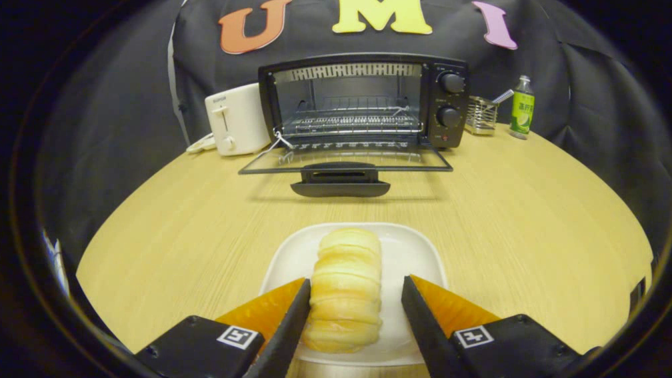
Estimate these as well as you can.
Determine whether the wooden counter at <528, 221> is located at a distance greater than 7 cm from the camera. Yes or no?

yes

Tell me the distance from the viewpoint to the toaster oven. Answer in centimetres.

54.9 cm

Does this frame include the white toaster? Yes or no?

yes

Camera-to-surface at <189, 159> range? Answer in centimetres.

49.0 cm

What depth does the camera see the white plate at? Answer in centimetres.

16.5 cm

